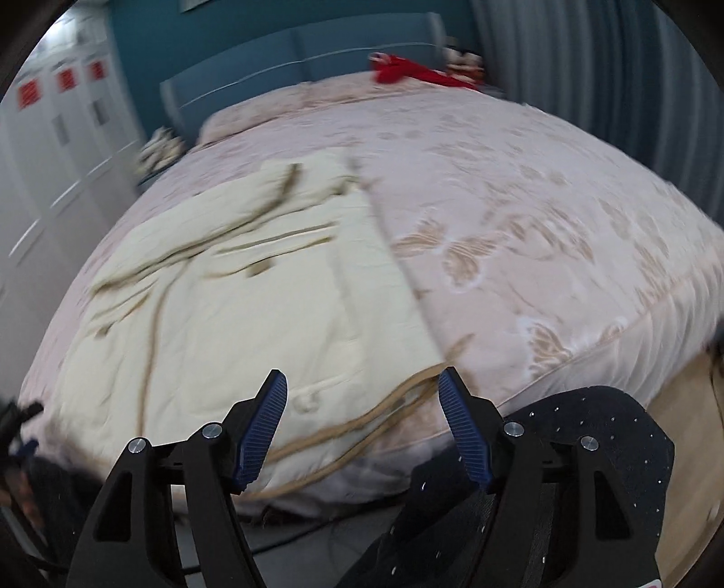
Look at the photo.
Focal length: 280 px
Q1. what depth is the spot at pixel [473, 220] at
Roughly is fine. Spell it out.
A1. Twenty-nine centimetres

Q2. Find the distance between the spot at pixel [186, 361] and the camera. Roughly is fine. Spell it out.
A2. Twenty centimetres

Q3. Quick one: depth of the spot at pixel [184, 199]? Roughly is fine. Spell it out.
A3. Sixty-one centimetres

Q4. I need the depth offset of the spot at pixel [350, 210] relative to the spot at pixel [483, 331], please. Roughly is fine. Spell it out.
A4. Eleven centimetres

Q5. What's the camera depth reading for the spot at pixel [407, 143]? Roughly is fine. Spell it out.
A5. Fifty-three centimetres

Q6. How far off is the spot at pixel [145, 235] from whoever took this picture? Roughly is fine. Spell it out.
A6. Thirty-nine centimetres

